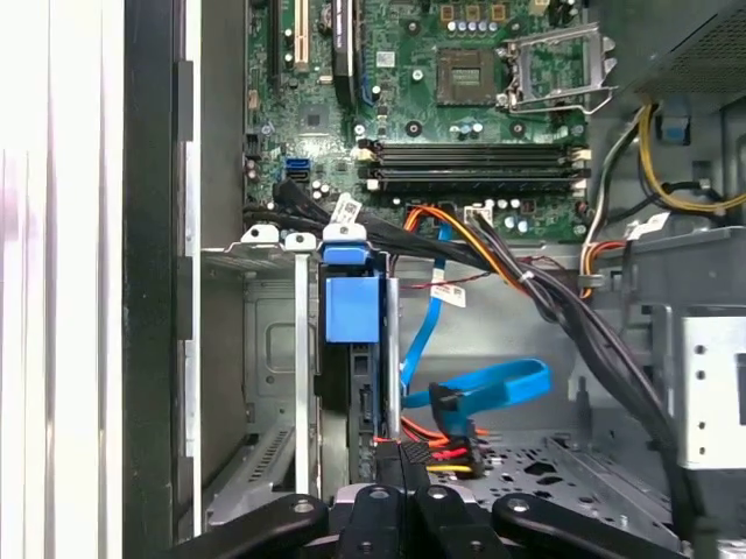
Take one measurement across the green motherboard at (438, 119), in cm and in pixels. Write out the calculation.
Actual span: about 24.3 cm
Edges: (246, 117), (585, 121)
Span in the image = sqrt((585 - 246)^2 + (121 - 117)^2) = 339 px
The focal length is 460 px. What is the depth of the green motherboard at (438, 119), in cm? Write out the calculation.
Distance = focal length * actual span / span in the image = 460 * 24.3 / 339 = 33.0 cm
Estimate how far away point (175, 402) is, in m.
0.17
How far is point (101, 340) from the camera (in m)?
0.34
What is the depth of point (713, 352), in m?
0.18
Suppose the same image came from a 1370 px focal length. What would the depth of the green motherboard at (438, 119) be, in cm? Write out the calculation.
Distance = focal length * actual span / span in the image = 1370 * 24.3 / 339 = 98.2 cm
